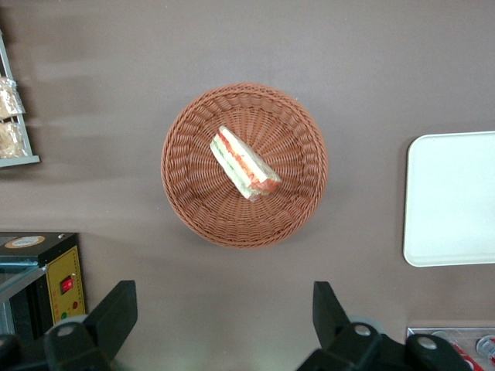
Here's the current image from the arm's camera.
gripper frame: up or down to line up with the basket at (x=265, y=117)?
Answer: up
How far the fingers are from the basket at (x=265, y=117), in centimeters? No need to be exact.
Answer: 43
